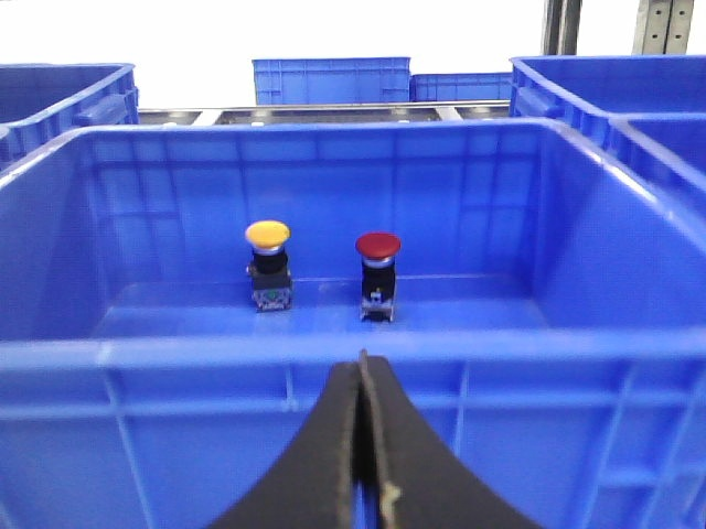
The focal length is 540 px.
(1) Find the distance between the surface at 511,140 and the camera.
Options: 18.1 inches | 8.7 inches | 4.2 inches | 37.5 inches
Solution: 18.1 inches
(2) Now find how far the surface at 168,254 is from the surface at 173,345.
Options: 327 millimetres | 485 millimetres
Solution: 327 millimetres
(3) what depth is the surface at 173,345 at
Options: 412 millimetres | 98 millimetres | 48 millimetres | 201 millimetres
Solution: 201 millimetres
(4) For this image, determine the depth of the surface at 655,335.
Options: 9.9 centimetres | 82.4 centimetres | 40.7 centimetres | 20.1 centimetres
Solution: 20.1 centimetres
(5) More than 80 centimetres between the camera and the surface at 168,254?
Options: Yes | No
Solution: No
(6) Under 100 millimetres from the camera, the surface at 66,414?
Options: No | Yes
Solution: No
